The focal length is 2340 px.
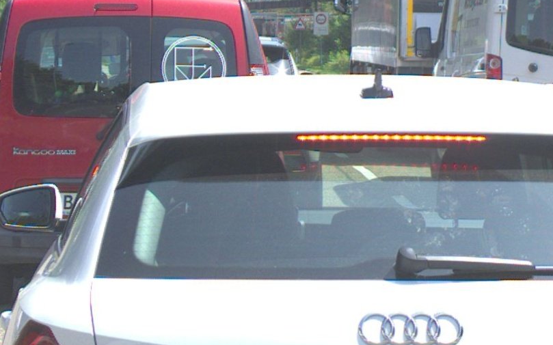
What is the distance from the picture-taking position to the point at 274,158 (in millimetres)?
4838

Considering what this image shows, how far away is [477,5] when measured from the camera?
2399cm

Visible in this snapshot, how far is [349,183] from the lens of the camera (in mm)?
4572

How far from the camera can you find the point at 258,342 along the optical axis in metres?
4.51
